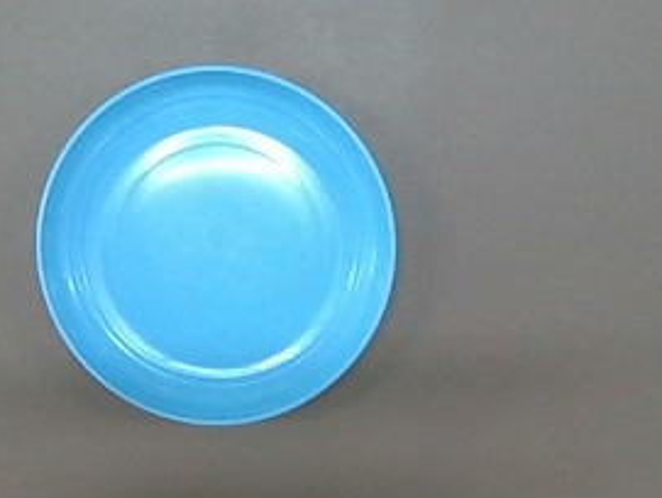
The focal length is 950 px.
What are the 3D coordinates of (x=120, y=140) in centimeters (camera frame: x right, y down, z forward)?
(-11.7, -5.9, 52.4)

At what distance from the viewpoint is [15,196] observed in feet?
1.74

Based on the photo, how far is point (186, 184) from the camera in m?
0.53

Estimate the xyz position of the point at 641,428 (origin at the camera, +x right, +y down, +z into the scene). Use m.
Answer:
(0.184, 0.108, 0.567)

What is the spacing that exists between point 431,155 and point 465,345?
11.2 centimetres

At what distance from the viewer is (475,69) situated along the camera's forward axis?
0.55m

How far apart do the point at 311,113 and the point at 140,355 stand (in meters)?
0.17

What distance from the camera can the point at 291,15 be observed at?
1.760ft

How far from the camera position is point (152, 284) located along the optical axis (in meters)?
0.53

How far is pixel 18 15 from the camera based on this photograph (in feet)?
1.72

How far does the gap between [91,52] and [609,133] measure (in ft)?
0.96

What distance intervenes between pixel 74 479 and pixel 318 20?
30.0cm

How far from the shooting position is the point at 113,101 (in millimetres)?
506

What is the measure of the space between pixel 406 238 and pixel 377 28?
11.7 centimetres

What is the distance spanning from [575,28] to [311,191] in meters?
0.17

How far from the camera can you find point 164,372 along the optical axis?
532 mm

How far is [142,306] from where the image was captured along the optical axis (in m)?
0.53

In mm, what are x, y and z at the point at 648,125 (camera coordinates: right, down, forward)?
(178, -68, 555)
